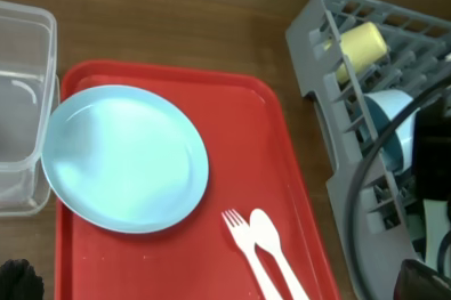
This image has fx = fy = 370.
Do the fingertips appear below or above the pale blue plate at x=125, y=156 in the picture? below
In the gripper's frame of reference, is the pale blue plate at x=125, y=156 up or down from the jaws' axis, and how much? down: 5.0 inches
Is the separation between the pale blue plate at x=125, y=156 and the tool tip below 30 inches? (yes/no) yes
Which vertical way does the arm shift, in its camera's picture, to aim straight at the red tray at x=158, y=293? down
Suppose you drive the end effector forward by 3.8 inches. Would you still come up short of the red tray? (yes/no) yes
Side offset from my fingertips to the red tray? left: 2.3 inches
